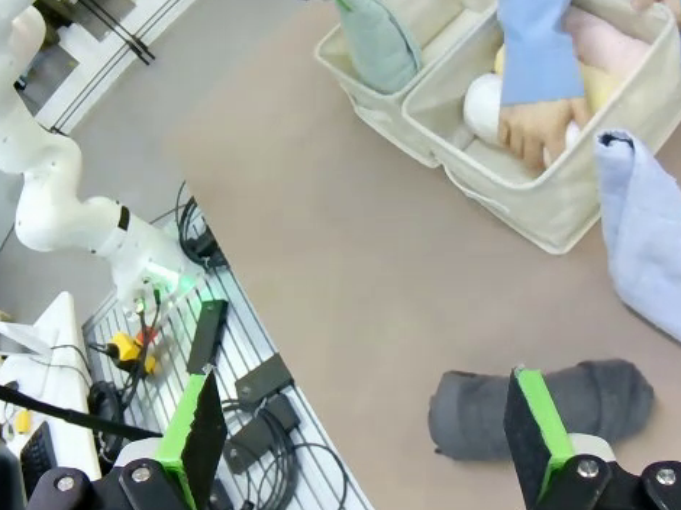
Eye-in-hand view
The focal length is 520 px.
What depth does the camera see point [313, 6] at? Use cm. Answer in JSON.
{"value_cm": 109.3}

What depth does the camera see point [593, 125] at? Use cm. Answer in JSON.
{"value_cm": 44.2}

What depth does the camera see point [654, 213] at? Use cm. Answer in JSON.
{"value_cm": 37.6}

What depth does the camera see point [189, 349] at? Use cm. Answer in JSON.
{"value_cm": 101.2}

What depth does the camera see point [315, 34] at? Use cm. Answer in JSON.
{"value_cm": 102.9}

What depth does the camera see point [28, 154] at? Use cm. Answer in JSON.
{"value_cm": 79.1}

